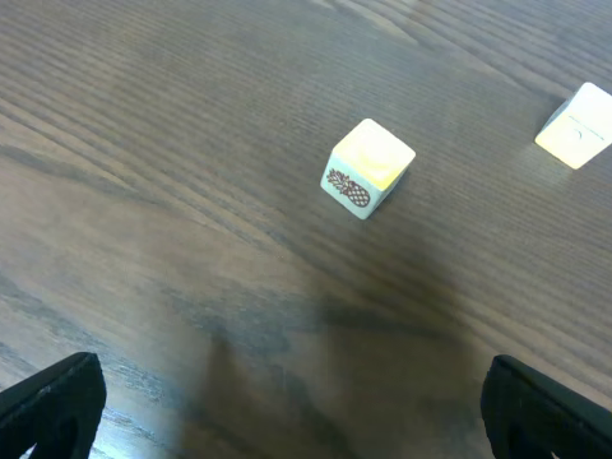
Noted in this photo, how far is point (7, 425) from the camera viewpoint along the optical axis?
63 millimetres

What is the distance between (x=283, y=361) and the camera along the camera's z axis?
0.172 m

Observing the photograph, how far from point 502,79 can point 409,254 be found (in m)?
0.149

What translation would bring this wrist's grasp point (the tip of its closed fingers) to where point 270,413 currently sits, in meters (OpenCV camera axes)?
(-0.009, 0.039, 0.067)

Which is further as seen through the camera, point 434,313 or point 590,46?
point 590,46

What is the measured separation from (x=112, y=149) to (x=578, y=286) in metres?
0.242

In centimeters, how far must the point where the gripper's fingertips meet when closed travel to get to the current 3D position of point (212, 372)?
8.1

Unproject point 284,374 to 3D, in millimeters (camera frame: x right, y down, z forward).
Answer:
(-9, 59, 170)

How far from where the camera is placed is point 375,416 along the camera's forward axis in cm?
16.9

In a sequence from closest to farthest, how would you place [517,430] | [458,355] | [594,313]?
[517,430] < [458,355] < [594,313]

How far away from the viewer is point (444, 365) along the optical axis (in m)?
0.183

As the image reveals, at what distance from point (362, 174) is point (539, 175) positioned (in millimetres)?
123

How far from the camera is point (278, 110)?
0.750 ft

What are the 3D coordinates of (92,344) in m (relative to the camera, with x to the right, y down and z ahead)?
(-0.085, 0.046, 0.161)

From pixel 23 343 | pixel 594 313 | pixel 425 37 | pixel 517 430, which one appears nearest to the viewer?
pixel 517 430

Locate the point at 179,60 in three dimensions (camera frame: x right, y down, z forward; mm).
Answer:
(-72, -96, 232)

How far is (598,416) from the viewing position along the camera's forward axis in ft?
0.221

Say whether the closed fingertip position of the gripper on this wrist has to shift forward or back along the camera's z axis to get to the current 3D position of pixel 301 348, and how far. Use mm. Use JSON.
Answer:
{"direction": "forward", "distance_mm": 80}

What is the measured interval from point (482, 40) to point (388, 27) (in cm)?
6.7

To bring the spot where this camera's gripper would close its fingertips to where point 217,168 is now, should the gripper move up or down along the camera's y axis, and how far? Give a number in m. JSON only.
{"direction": "up", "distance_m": 0.064}

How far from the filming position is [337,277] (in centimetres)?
19.2

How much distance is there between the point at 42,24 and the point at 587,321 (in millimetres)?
329

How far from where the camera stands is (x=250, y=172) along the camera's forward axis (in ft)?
0.682

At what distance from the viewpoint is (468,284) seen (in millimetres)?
202

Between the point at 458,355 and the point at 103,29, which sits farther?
the point at 103,29

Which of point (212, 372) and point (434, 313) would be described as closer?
point (212, 372)

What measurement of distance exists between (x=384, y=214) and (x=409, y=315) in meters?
0.051
